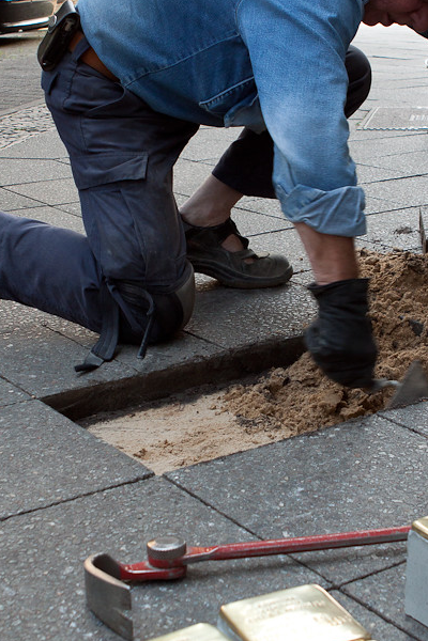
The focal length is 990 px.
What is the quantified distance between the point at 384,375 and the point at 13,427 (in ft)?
3.56

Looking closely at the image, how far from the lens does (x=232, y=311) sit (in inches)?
134

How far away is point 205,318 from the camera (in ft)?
11.0

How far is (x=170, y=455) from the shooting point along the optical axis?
2649 mm

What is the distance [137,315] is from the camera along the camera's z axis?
3.04 m

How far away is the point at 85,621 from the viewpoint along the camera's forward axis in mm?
1787

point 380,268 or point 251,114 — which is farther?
point 380,268

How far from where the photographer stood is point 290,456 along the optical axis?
2.36 m

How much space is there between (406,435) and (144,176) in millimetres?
1136

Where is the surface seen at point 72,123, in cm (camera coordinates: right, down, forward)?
(-44, -61, 306)

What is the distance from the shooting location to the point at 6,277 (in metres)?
3.18

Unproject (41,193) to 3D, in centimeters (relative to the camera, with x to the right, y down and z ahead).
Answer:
(-90, -66, 516)

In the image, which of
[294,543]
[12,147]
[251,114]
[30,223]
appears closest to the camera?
[294,543]

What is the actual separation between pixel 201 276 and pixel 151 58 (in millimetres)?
1234

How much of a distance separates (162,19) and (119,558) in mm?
1492

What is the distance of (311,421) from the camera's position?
2.73 m

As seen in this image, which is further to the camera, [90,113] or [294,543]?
[90,113]

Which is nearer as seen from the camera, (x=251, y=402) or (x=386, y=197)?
(x=251, y=402)

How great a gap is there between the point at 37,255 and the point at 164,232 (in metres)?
0.42

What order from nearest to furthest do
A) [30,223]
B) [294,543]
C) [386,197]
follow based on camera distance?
1. [294,543]
2. [30,223]
3. [386,197]

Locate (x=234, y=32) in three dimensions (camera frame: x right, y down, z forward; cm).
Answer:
(5, -76, 258)

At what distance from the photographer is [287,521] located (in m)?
2.08

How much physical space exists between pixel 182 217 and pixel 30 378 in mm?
1088
